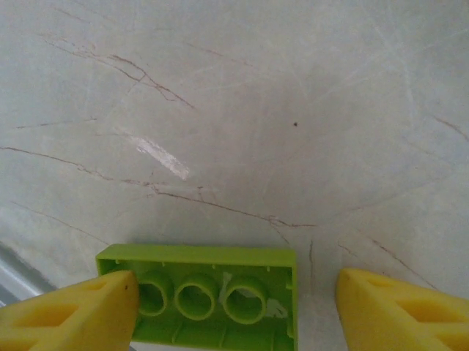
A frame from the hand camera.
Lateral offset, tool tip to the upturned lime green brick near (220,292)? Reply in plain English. For the upturned lime green brick near (220,292): 0.5 cm to the left.
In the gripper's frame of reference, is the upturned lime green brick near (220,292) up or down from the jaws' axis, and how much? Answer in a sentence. I'd say 0.3 cm down.
